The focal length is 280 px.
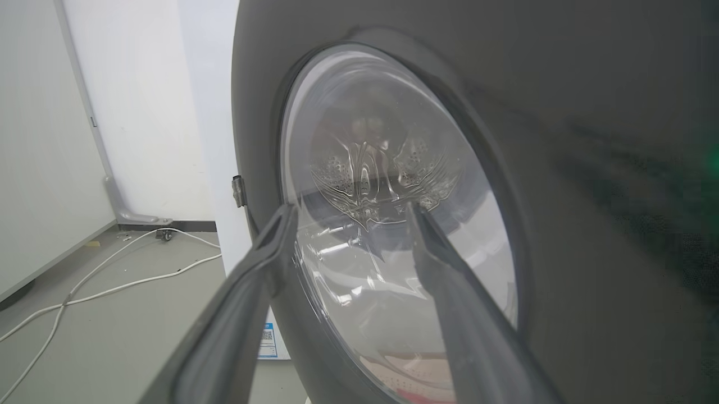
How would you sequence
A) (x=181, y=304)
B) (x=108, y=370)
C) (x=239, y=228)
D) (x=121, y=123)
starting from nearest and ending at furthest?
(x=239, y=228)
(x=108, y=370)
(x=181, y=304)
(x=121, y=123)

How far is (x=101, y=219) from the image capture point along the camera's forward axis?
3.332ft

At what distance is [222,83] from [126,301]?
32.05 inches

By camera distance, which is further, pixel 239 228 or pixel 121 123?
pixel 121 123

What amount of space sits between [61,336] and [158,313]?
0.760 feet

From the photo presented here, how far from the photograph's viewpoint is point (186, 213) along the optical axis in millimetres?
1135

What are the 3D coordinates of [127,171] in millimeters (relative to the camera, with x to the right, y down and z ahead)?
(-895, -90, 1052)

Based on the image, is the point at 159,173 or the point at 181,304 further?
the point at 159,173

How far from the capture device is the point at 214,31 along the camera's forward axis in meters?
0.349

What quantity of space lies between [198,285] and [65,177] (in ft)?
1.884

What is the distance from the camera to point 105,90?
0.928m

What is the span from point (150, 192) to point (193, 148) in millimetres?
285

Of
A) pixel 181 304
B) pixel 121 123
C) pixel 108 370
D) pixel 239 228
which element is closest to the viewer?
pixel 239 228

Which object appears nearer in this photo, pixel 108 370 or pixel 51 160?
pixel 108 370

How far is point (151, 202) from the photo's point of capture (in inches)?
43.62

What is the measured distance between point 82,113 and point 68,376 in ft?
2.753

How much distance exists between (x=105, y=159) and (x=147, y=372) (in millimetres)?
835

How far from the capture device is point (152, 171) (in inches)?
41.55

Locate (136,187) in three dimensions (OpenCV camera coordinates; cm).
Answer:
(-87.9, -3.0, 107.9)

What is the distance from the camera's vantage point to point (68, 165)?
878 mm

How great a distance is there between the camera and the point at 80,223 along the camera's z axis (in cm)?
92.3

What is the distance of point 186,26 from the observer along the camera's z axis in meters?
0.344

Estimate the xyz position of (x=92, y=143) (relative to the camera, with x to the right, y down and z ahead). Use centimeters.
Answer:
(-97.0, -19.1, 97.9)
